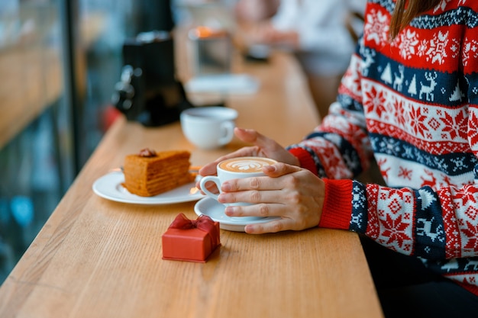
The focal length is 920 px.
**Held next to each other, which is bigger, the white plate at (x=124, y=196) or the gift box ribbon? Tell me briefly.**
That's the white plate.

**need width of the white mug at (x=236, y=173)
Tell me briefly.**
It's about 0.10 metres across.

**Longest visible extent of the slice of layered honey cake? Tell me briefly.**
About 0.11 metres, I think.

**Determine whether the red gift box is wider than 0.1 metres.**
No

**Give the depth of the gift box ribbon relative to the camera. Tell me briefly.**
Its depth is about 1.33 metres.

